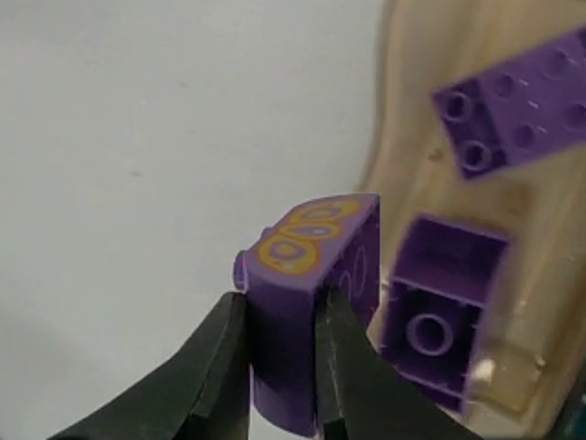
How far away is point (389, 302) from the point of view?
222 millimetres

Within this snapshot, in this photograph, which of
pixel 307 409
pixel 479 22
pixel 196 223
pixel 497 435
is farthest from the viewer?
pixel 196 223

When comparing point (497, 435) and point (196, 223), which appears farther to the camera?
point (196, 223)

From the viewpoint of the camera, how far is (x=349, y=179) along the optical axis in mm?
273

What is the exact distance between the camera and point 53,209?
36.0cm

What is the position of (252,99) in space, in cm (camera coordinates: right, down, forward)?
(-1.6, -4.8, 28.8)

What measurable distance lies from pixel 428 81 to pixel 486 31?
0.026 m

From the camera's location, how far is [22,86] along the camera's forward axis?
0.356 meters

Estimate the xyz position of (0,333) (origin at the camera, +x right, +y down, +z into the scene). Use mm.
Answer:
(-161, 62, 402)

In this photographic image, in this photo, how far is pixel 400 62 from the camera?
0.254 m

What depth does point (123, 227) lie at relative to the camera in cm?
33.8

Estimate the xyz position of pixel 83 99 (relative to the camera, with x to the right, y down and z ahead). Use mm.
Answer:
(-97, -56, 337)

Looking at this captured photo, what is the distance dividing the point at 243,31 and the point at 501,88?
113 millimetres

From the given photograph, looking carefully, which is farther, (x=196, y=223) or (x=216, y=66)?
(x=196, y=223)

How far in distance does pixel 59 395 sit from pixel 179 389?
32.0 cm

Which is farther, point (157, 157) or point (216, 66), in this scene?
point (157, 157)

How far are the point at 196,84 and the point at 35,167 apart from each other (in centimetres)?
11.0

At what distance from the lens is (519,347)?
0.819 ft

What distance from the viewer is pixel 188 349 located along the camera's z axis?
0.358 feet

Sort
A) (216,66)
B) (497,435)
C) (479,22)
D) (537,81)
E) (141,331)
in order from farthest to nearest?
1. (141,331)
2. (216,66)
3. (497,435)
4. (479,22)
5. (537,81)

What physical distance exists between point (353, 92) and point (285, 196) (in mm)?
51

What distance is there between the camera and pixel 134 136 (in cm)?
32.4

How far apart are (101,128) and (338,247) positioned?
218 mm
